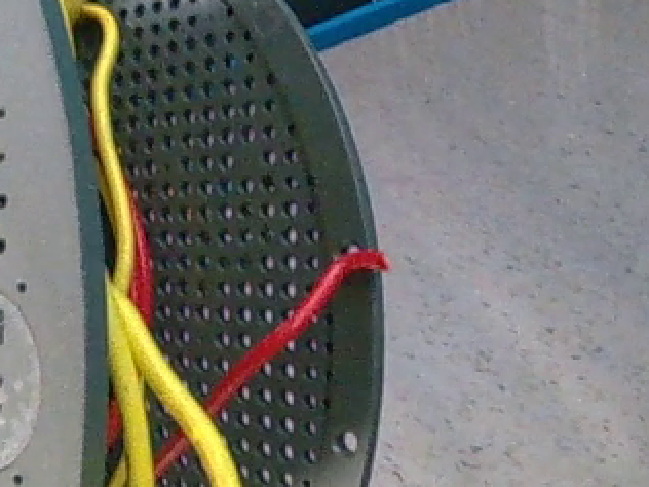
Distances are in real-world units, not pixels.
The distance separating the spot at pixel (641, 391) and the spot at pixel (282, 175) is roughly 31.8 cm.
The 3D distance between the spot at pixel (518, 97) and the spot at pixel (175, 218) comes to 51.6 cm.
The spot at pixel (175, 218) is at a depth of 14.0 cm.
